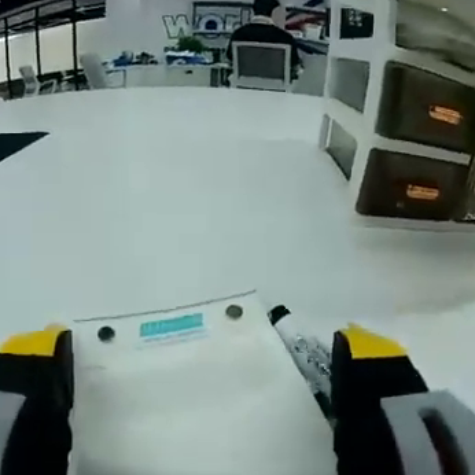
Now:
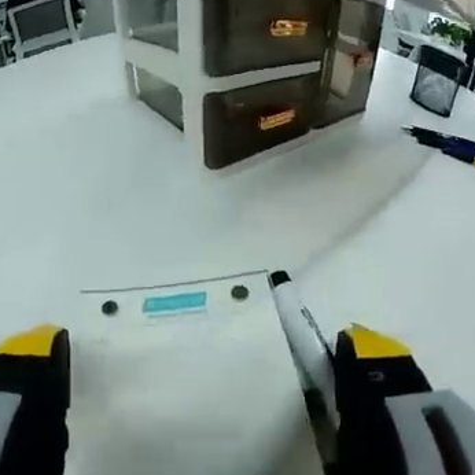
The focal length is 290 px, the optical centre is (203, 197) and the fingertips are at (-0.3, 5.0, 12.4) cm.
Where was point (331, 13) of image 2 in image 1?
out of view
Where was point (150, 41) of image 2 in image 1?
[346, 103]
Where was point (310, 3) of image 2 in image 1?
[467, 99]
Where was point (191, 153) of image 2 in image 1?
[350, 196]
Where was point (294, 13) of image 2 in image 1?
[452, 103]
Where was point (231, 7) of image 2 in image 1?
[404, 85]
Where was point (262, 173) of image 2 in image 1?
[400, 236]
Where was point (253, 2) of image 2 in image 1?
[421, 85]
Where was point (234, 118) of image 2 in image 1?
[388, 177]
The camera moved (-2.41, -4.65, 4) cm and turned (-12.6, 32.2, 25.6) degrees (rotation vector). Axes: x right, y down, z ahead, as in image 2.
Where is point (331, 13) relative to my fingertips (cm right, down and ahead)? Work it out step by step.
In image 1: out of view, so can't triangulate
Estimated depth ~ 17.6 cm
Right of the camera ~ 9.9 cm
Down from the camera ~ -14.3 cm
From the fingertips = (right, down, depth) - fingertips = (9.9, -14.3, 17.6) - (-0.3, 5.0, 12.4) = (10.2, -19.3, 5.2) cm
Between the fingers? no
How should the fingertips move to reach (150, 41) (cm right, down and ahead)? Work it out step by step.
In image 1: (346, 103)
Lens distortion: too large to triangulate
Estimated depth ~ 21.0 cm
Right of the camera ~ -4.4 cm
Down from the camera ~ -12.7 cm
From the fingertips = (right, down, depth) - fingertips = (-4.4, -12.7, 21.0) - (-0.3, 5.0, 12.4) = (-4.1, -17.7, 8.6) cm
Between the fingers? no
